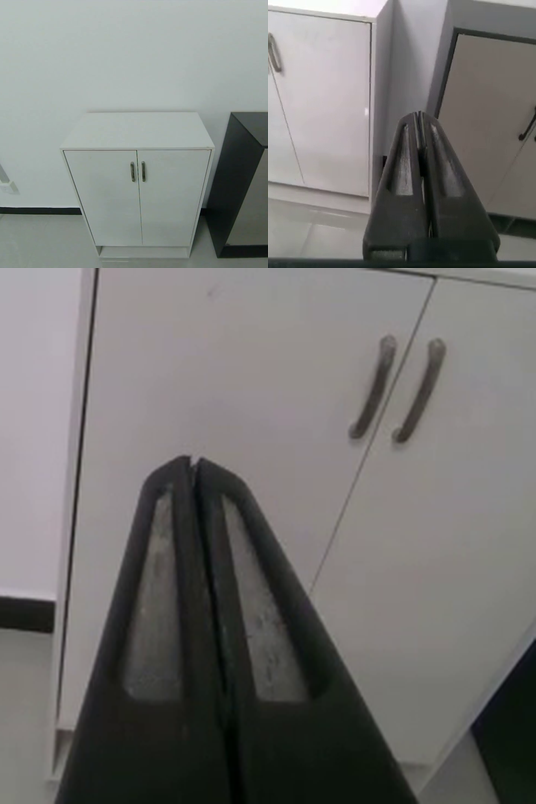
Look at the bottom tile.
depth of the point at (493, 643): 30 inches
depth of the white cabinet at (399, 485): 24 inches
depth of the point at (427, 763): 35 inches
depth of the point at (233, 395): 21 inches
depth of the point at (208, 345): 20 inches
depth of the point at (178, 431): 21 inches
